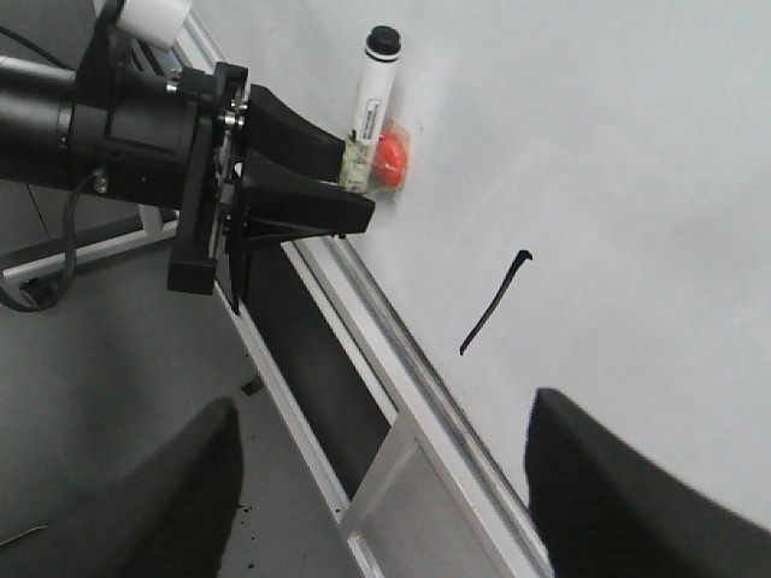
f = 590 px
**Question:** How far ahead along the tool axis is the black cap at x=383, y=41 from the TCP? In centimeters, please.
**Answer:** The black cap at x=383, y=41: 16.5 centimeters.

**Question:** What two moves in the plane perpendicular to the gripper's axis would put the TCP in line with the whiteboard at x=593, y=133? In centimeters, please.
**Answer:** Shift 6.8 centimeters right and 4.6 centimeters up.

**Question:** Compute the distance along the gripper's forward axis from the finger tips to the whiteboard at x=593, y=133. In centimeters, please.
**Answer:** Roughly 10.2 centimeters ahead of the tips.

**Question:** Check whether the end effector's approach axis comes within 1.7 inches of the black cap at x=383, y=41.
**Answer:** no

